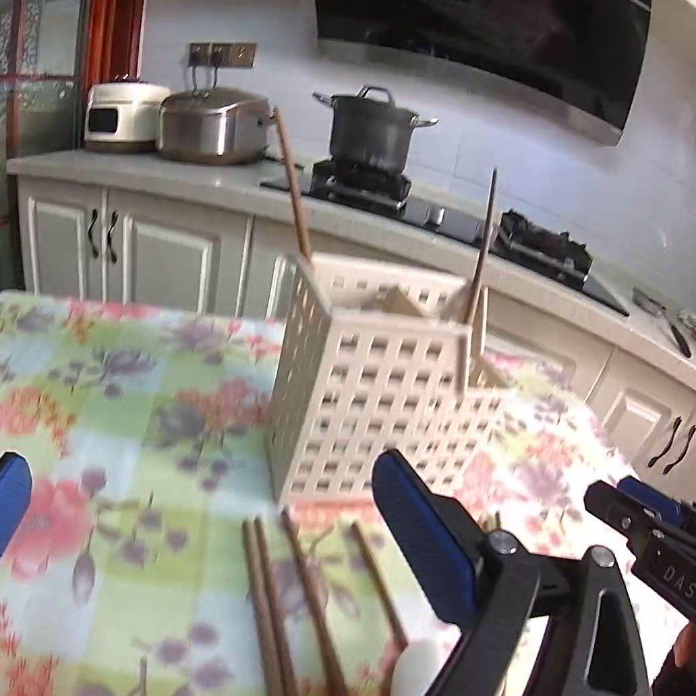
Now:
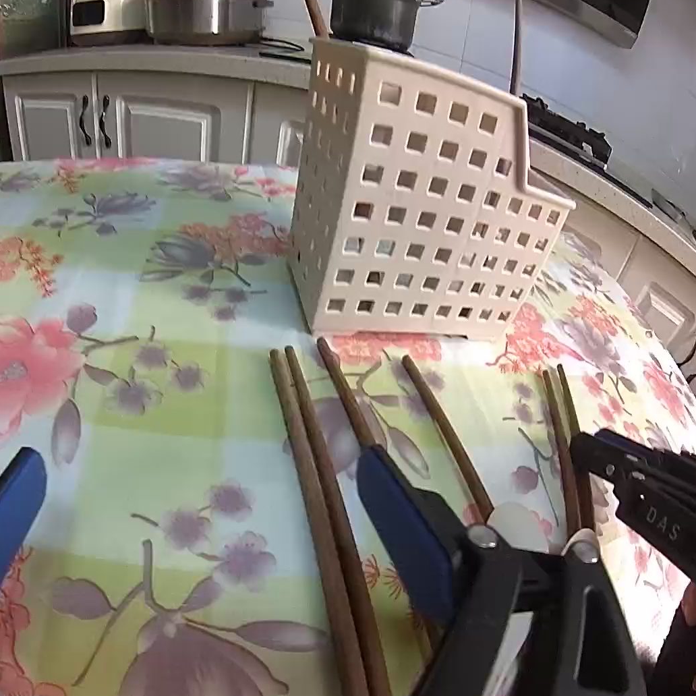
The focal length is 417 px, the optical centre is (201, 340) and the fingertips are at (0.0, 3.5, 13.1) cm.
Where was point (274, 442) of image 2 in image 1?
[239, 594]
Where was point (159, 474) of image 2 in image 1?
[153, 613]
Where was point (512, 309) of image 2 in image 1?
[455, 475]
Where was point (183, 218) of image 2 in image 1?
[180, 382]
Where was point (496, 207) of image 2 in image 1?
[437, 409]
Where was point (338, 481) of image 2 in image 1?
[285, 622]
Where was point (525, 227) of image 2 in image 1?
[464, 420]
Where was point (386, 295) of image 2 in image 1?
[339, 478]
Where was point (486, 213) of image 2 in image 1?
[428, 414]
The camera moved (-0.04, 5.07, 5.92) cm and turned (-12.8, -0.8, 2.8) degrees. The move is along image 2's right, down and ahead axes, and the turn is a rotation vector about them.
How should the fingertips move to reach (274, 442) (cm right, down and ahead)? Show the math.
Match in image 1: (239, 594)
Lens distortion: too large to triangulate
Depth ≈ 17.3 cm
Right of the camera ≈ 3.1 cm
Down from the camera ≈ 4.4 cm
Offset = (right, down, depth) − fingertips = (3.1, 4.4, 17.3) − (0.0, 3.5, 13.1) = (3.1, 0.9, 4.2) cm
Between the fingers? no
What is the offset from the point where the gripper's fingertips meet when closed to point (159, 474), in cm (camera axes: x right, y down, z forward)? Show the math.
Match in image 1: (153, 613)
Lens distortion: too large to triangulate
Depth ≈ 16.0 cm
Right of the camera ≈ -1.7 cm
Down from the camera ≈ 5.4 cm
Offset = (right, down, depth) − fingertips = (-1.7, 5.4, 16.0) − (0.0, 3.5, 13.1) = (-1.7, 1.9, 2.9) cm
Between the fingers? no
